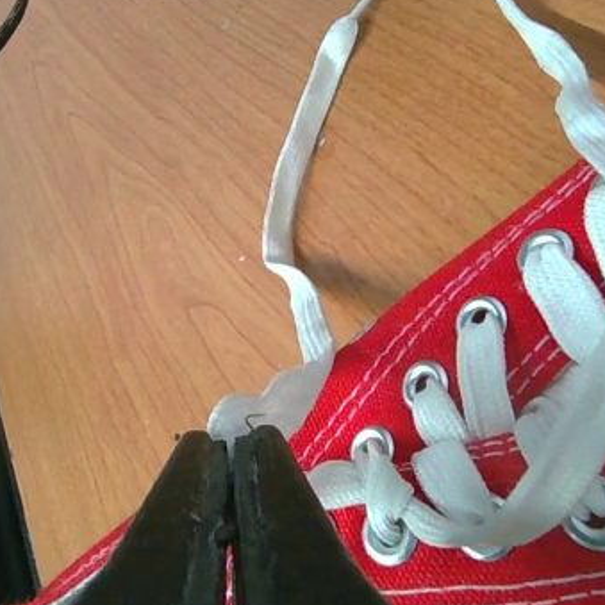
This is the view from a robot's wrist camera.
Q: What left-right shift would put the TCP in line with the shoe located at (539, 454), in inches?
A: right by 1.8 in
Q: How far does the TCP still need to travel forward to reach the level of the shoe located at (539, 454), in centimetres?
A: around 0.9 cm
